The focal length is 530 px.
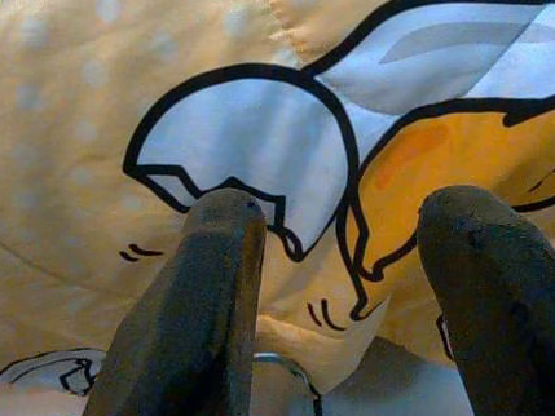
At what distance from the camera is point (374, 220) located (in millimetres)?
268

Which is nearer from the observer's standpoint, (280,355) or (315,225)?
(315,225)

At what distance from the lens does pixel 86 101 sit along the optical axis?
223mm

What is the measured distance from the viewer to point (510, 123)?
218 millimetres

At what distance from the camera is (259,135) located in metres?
0.23

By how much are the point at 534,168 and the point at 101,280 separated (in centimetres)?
25.8

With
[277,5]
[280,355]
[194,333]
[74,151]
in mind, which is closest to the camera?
[194,333]

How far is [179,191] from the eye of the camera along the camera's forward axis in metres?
0.26

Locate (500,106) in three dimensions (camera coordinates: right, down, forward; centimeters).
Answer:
(9.4, -4.3, 21.5)

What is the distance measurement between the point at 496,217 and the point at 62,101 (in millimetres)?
195

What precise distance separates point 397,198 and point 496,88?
0.228 ft

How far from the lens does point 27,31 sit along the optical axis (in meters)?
0.21

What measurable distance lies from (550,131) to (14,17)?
226 mm

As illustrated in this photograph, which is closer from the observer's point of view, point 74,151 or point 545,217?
point 74,151

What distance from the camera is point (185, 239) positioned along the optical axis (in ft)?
0.26

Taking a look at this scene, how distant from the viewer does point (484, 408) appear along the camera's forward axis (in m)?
0.08

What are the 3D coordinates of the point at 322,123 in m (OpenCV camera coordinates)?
(0.019, -0.037, 0.230)

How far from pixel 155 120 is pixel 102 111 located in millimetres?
23

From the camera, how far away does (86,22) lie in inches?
8.08

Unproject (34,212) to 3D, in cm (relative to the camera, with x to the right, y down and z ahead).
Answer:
(-12.3, 0.2, 26.8)

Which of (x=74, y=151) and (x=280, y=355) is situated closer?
(x=74, y=151)

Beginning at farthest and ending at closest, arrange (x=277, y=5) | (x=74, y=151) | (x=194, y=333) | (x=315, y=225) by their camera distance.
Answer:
(x=315, y=225), (x=74, y=151), (x=277, y=5), (x=194, y=333)

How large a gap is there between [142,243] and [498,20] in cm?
21.1
